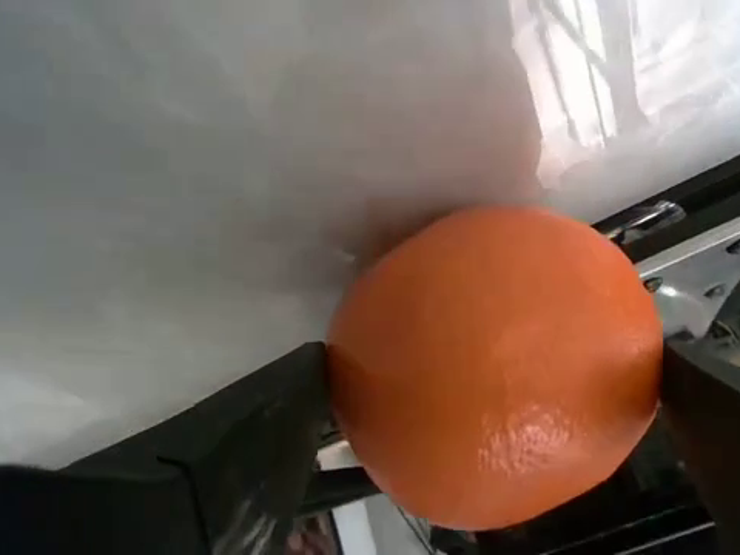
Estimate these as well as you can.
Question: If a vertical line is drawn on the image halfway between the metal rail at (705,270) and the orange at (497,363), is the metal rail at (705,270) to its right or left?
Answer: Right

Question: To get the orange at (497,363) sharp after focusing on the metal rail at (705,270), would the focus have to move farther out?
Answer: No

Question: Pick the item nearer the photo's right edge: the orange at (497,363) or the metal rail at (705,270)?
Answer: The metal rail

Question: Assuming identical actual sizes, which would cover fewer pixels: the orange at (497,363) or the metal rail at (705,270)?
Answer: The metal rail

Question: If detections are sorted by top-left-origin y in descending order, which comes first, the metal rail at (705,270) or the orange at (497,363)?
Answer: The orange

